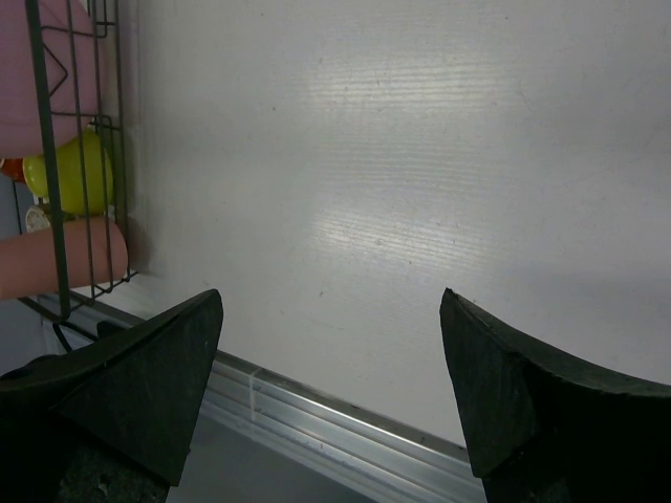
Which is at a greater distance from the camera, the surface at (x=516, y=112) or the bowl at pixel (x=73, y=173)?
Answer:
bowl at pixel (x=73, y=173)
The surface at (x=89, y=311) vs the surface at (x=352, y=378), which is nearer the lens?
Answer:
surface at (x=352, y=378)
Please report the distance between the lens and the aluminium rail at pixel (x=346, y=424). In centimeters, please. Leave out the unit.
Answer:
42.2
